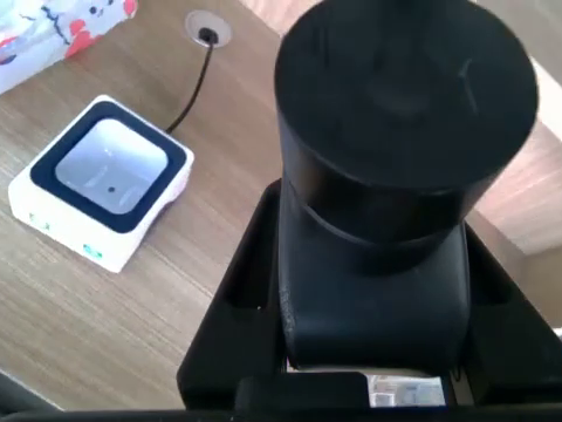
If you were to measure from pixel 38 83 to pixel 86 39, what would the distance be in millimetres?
70

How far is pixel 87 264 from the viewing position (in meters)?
0.315

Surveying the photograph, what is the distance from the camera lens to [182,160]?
1.161ft

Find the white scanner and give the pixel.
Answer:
(102, 182)

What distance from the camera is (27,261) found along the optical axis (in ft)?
0.985

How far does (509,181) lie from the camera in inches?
17.17

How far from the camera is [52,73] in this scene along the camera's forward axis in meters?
0.362

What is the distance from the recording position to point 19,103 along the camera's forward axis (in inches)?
13.48

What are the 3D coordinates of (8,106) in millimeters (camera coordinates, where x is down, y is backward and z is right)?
(-89, -340, -230)

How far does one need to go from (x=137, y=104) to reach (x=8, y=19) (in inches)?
4.53

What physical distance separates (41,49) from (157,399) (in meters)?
0.321

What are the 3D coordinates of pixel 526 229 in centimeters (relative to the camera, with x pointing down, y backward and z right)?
(2.3, -44.9, 31.0)

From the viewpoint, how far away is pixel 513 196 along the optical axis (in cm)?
43.7

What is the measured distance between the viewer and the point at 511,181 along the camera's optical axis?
435mm
